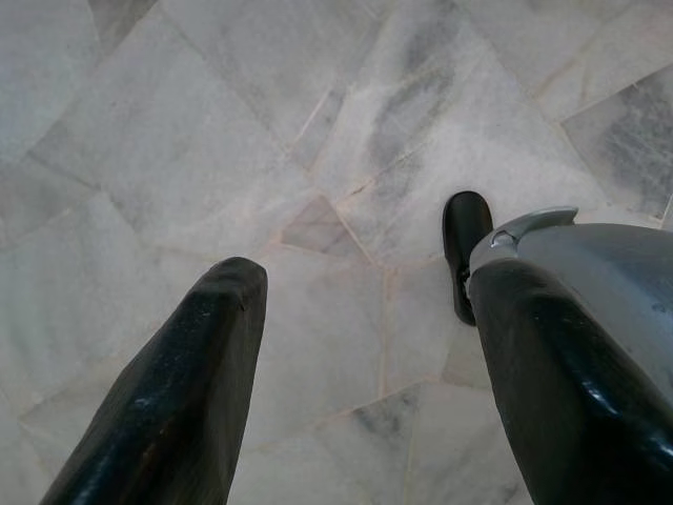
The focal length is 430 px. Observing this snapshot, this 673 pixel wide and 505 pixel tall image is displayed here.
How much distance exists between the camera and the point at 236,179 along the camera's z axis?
2.195ft

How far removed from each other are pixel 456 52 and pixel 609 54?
208 millimetres

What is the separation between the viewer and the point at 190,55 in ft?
2.19

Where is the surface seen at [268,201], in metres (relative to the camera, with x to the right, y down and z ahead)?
(-0.113, -0.083, 0.663)

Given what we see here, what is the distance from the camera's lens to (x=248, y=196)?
66.8 cm

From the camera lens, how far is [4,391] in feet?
2.58

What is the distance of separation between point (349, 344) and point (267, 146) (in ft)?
1.09

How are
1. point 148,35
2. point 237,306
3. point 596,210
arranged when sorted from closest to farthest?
point 237,306
point 596,210
point 148,35

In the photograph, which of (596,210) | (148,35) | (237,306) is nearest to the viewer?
(237,306)

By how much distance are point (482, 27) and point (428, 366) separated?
19.75 inches

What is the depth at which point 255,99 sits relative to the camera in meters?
0.66

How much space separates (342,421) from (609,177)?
53.7 centimetres

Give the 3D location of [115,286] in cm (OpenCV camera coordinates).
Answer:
(-38.7, 5.5, 72.4)

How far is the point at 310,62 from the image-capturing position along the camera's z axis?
2.097 ft

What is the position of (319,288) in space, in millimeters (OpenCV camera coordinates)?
(-34, 53, 661)

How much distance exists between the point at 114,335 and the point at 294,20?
59.8 centimetres

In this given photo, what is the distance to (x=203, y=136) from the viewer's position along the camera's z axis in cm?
67.4

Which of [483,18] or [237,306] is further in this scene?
[483,18]

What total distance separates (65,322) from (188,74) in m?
0.48

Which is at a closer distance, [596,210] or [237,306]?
[237,306]

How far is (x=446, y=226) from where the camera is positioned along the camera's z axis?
0.61 m

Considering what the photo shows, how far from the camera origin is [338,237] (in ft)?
2.13
